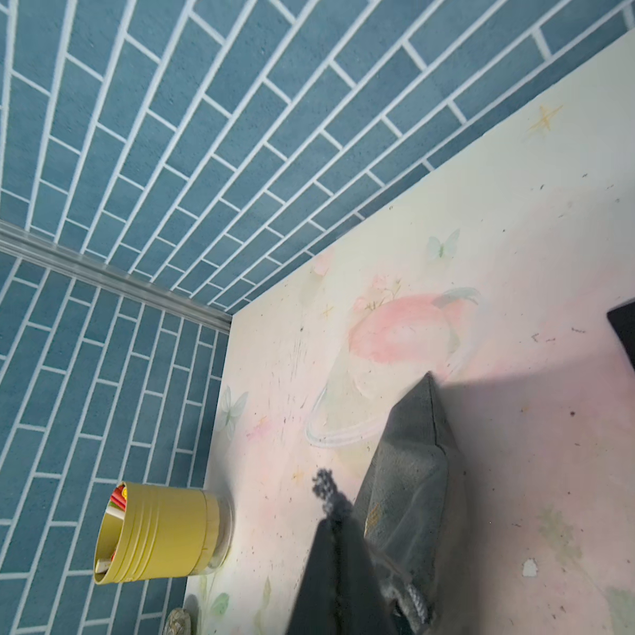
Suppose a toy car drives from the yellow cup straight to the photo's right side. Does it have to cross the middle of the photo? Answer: Yes.
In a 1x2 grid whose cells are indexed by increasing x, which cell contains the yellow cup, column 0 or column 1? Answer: Column 0.
